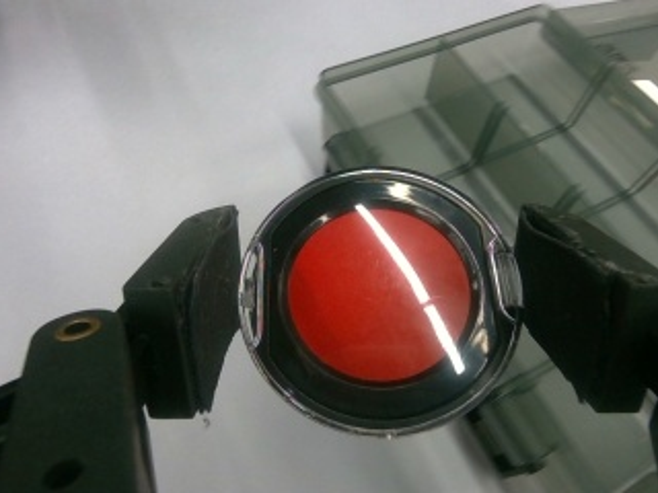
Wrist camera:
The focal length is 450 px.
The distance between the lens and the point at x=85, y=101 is 9.4 inches.
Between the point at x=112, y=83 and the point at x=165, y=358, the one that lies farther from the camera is the point at x=112, y=83.
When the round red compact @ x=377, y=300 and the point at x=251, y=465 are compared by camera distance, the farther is the point at x=251, y=465.
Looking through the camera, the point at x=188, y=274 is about 3.0 inches away.
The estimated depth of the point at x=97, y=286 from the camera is 7.4 inches.
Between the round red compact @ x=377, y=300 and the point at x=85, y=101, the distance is 8.8 inches.
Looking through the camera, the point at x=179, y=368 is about 2.8 inches away.
